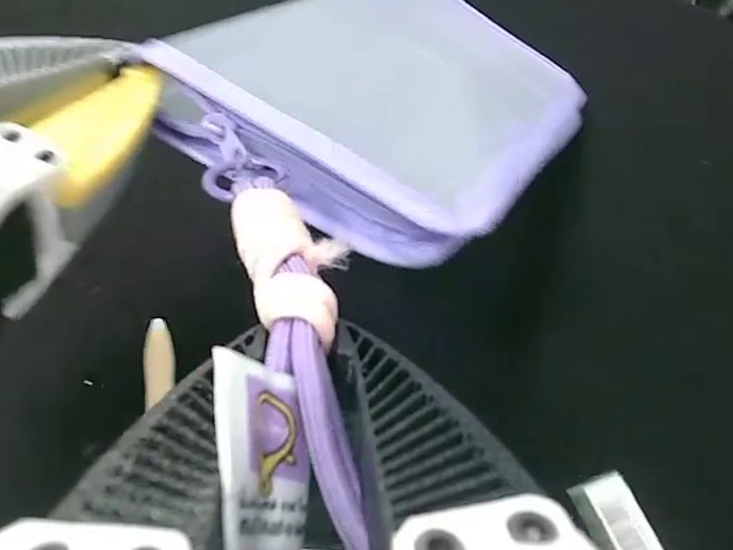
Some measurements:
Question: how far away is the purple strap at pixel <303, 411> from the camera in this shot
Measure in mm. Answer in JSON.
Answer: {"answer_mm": 115}

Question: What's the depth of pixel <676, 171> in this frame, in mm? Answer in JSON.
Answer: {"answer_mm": 313}

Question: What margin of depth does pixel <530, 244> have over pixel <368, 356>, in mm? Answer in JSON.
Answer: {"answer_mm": 165}

